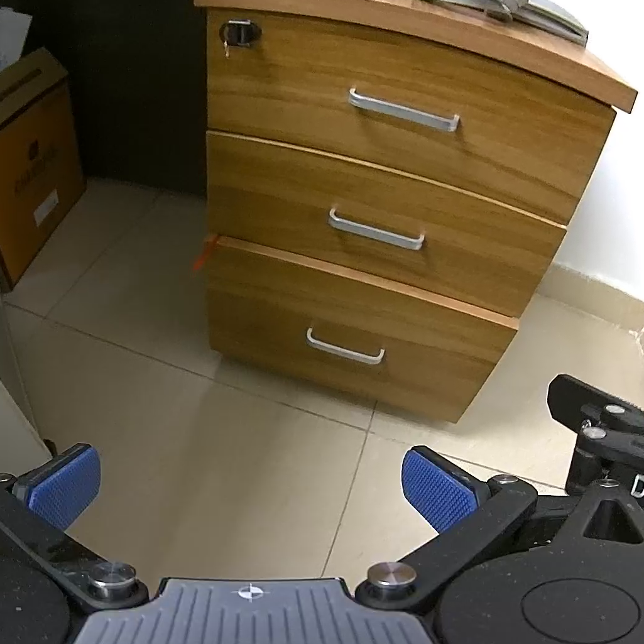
1. If you stood beside the camera facing the same way as the lens, which side is the orange-brown cardboard box at (10, 134) on, left or right?
Options: right | left
left
2. When adding a border on one side to centre the orange-brown cardboard box at (10, 134), which side gets the border, left or right?
Options: left | right
left
